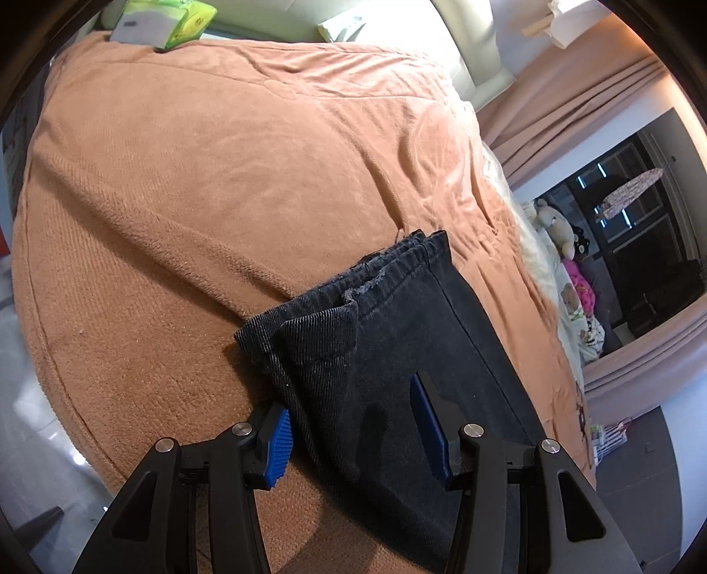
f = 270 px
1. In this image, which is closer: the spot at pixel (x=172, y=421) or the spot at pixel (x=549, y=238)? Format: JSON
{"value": "spot at pixel (x=172, y=421)"}
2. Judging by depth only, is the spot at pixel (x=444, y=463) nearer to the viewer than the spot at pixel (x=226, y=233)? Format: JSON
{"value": true}
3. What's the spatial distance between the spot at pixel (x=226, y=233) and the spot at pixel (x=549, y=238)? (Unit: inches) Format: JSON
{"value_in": 66.2}
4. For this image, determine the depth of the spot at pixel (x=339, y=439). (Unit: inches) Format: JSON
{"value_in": 3.8}
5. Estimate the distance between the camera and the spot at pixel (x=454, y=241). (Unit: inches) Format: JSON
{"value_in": 14.5}
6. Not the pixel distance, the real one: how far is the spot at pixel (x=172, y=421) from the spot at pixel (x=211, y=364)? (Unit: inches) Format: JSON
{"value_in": 1.0}
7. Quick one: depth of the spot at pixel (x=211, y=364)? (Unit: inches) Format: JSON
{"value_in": 3.4}
